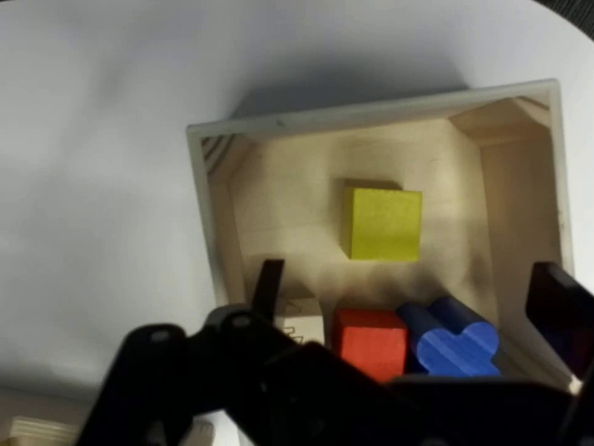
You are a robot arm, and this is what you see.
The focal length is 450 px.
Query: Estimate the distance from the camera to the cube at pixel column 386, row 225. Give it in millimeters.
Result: 190 mm
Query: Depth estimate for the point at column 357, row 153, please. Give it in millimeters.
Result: 217 mm
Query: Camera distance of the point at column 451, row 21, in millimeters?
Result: 213 mm
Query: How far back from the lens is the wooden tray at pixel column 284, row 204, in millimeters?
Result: 218 mm
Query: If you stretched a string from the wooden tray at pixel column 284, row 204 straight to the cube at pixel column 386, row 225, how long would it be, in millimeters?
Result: 52 mm
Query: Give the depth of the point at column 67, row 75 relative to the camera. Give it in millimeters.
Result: 208 mm
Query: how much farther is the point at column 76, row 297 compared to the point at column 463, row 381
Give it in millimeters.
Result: 125 mm
